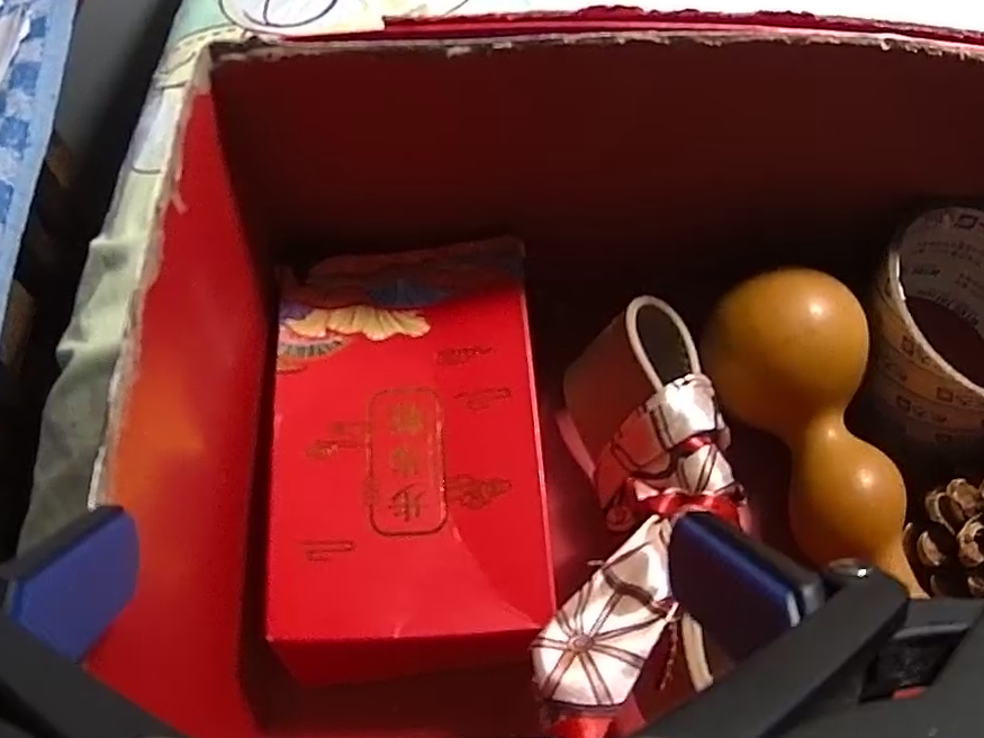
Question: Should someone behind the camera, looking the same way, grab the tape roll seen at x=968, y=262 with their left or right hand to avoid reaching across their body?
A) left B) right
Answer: B

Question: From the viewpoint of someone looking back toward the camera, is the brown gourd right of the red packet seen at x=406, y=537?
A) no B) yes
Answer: A

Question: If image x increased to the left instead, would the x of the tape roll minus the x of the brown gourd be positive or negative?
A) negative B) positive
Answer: A

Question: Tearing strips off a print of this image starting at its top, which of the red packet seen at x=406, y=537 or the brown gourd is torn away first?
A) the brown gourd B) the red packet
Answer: A

